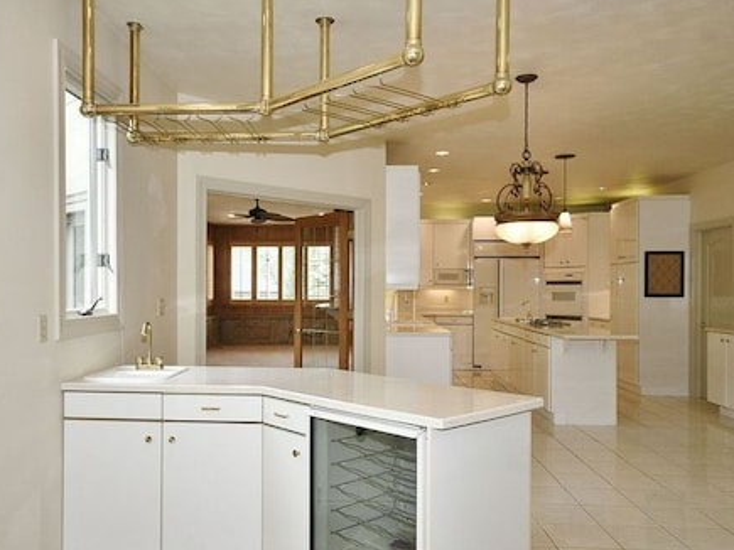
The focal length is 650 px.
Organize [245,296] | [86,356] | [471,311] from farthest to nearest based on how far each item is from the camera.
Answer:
1. [245,296]
2. [471,311]
3. [86,356]

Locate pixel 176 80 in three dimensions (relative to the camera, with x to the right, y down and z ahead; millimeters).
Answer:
(-1240, -1262, 4197)

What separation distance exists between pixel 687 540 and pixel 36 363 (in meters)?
3.30

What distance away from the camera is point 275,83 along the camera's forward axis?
427 cm

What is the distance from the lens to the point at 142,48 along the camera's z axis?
363cm

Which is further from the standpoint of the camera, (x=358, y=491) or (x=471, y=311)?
(x=471, y=311)

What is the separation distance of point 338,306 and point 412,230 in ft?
3.11

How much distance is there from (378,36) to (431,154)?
127 inches

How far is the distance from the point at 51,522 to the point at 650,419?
5.72 m

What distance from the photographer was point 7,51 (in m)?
2.39

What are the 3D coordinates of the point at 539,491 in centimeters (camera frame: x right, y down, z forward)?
(110, 140, 424)

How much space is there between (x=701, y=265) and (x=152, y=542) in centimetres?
718

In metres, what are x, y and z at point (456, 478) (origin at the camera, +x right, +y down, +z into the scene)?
(0.30, 0.69, 2.22)

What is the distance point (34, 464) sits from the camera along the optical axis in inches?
101

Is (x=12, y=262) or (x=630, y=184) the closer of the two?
(x=12, y=262)

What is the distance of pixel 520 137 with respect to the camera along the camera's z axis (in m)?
5.99

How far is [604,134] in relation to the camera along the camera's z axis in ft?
19.3

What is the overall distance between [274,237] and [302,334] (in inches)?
285

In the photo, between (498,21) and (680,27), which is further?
(680,27)

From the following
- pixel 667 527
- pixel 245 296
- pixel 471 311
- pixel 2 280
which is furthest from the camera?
pixel 245 296

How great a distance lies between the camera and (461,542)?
2.24m

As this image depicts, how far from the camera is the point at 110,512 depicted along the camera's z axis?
280 cm

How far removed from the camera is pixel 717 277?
764 centimetres
